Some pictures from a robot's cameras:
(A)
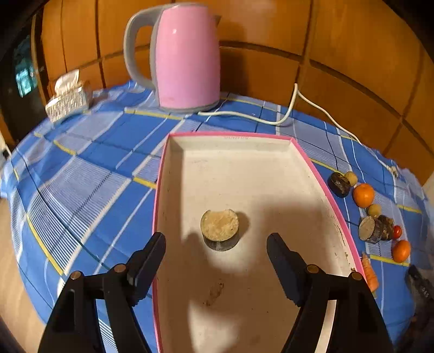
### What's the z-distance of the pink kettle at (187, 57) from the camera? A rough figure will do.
Somewhere near 0.23 meters.

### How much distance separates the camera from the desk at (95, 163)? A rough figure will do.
The desk at (95, 163) sits about 0.22 meters away.

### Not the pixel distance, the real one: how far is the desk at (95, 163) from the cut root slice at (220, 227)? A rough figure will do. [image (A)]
Somewhere around 0.23 meters.

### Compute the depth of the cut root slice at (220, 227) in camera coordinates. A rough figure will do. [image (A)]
Estimated at 0.14 meters.

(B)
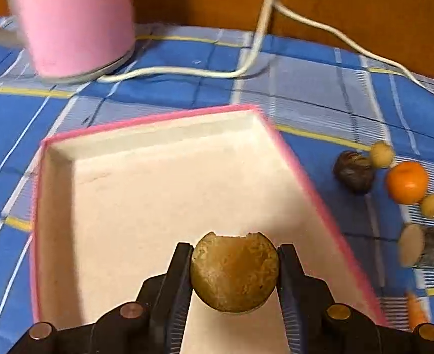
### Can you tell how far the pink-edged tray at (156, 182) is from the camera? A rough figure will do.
Depth: 0.24 meters.

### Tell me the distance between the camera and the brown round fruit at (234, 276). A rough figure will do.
Depth: 0.10 meters.

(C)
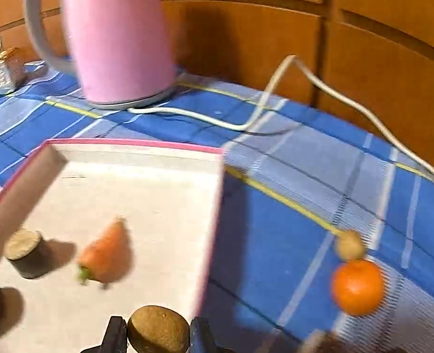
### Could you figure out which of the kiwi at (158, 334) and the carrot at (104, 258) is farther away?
Farther: the carrot

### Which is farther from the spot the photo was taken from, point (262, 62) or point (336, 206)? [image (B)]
That's point (262, 62).

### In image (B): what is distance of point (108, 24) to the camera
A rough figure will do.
It's 0.31 meters away.

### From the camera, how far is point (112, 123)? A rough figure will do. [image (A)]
That's 0.30 meters.

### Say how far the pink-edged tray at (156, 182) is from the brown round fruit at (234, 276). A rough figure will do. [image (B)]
Close to 0.15 meters.

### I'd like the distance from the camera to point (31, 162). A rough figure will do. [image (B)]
Depth: 0.25 meters.

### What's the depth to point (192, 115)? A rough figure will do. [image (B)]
Around 0.26 meters.

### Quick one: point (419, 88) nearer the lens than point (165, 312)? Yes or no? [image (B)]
No.

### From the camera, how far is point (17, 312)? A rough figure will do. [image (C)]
That's 0.15 meters.

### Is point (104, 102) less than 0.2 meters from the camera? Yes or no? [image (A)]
No.

